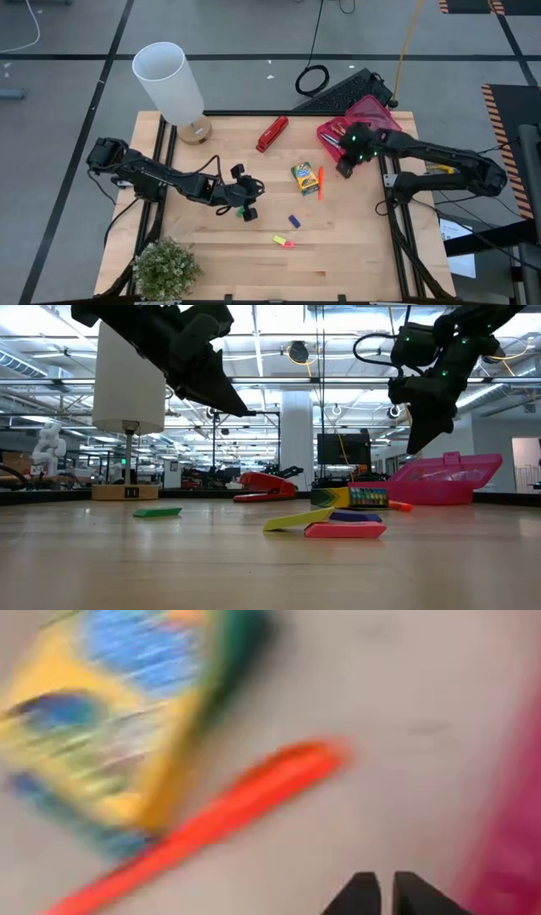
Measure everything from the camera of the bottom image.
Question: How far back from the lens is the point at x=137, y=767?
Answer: 200 millimetres

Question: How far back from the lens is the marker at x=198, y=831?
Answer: 215 millimetres

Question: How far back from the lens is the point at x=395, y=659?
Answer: 207 millimetres

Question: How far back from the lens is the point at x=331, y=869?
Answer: 200 millimetres

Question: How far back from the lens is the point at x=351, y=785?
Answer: 203 millimetres

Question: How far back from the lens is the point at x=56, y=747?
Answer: 209 millimetres

